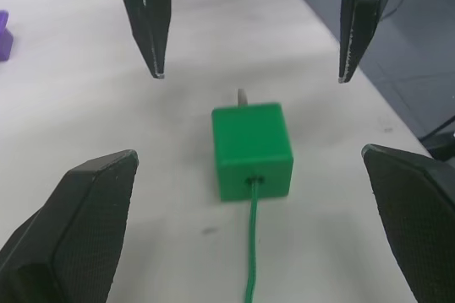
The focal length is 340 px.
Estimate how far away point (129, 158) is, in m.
0.099
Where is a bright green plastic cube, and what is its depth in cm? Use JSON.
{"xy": [253, 150], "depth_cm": 12.5}
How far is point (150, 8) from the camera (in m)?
0.129
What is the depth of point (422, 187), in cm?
7.1
